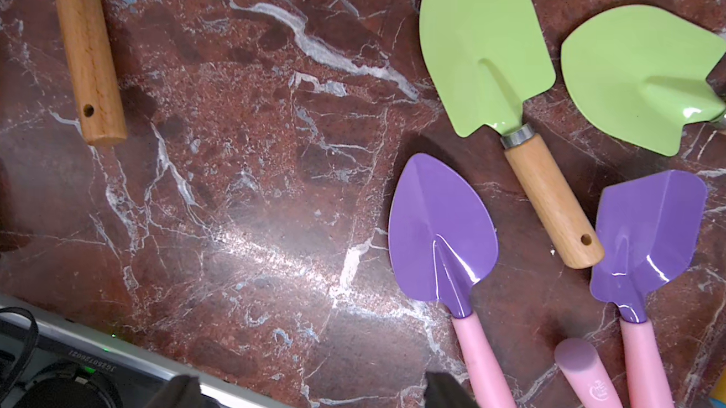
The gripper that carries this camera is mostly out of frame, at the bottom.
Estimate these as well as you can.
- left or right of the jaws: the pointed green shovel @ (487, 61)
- right
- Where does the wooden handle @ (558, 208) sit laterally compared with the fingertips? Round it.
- right: 0.15m
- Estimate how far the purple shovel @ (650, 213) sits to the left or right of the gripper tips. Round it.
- right: 0.22m
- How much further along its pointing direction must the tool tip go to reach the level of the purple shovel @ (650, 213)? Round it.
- 0.14m
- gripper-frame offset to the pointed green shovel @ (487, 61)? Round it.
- right: 0.11m / up: 0.05m / forward: 0.17m
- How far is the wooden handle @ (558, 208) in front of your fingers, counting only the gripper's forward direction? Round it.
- 0.13m
